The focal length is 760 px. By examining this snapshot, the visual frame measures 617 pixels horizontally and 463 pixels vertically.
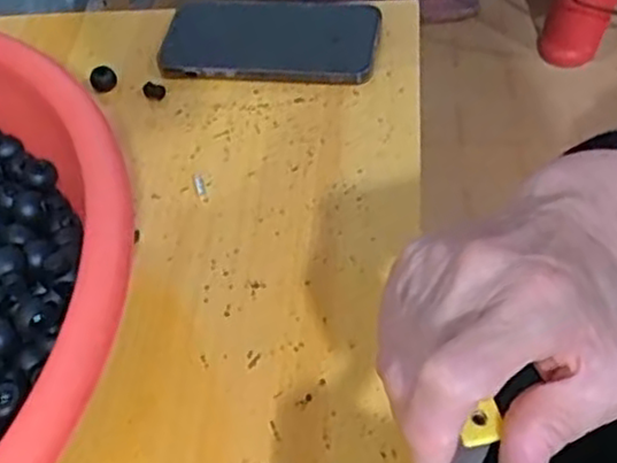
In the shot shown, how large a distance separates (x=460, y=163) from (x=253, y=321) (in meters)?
0.725

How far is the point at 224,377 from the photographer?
0.373m

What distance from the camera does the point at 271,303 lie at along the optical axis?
39.4cm

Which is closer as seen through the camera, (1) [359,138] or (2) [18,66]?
(2) [18,66]

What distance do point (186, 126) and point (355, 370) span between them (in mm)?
198

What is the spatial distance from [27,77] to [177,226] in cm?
11.4

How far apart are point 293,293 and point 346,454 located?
90mm

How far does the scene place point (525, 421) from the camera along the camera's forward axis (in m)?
0.251

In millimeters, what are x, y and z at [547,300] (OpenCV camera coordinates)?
(70, 20, 227)

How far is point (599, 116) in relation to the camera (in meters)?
1.061

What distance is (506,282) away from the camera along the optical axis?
0.235m

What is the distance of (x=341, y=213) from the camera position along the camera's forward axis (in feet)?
1.393

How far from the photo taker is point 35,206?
35.0 cm

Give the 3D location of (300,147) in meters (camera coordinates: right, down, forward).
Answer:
(-0.005, -0.050, 0.458)

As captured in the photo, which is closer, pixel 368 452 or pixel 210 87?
pixel 368 452

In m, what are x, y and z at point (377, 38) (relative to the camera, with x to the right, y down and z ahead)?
(0.045, -0.126, 0.498)

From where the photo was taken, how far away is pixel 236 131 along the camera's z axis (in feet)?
1.542

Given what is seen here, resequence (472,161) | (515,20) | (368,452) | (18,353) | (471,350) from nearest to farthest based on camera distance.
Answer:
(471,350) < (18,353) < (368,452) < (472,161) < (515,20)

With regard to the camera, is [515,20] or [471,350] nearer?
[471,350]

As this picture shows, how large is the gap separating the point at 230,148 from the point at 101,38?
5.61 inches

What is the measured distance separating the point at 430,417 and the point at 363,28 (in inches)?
13.19

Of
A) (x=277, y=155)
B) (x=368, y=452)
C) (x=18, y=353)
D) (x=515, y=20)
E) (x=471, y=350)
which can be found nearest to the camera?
(x=471, y=350)

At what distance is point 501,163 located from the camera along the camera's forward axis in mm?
1057
